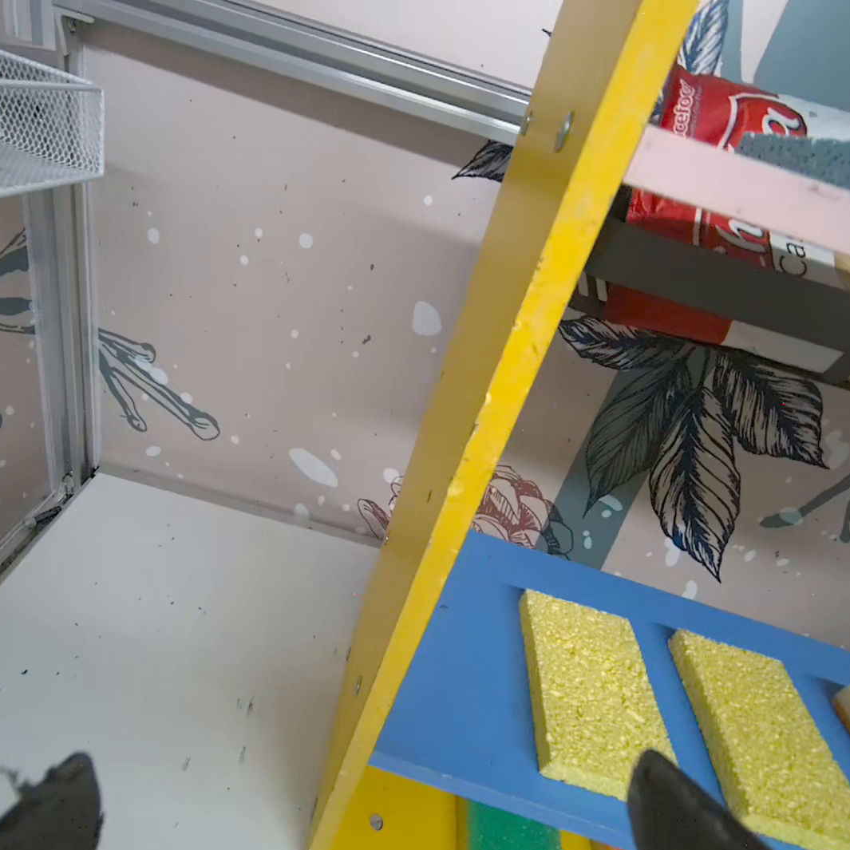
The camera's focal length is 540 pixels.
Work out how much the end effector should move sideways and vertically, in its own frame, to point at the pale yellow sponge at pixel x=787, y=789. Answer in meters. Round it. Right: 0.24 m, down: 0.20 m.
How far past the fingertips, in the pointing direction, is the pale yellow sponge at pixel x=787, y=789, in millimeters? Around 128 mm.
